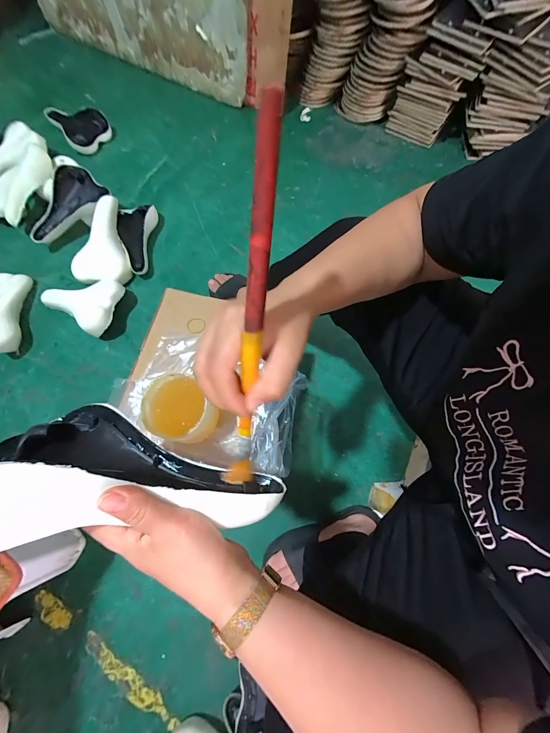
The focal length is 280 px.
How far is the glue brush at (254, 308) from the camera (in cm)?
20.1
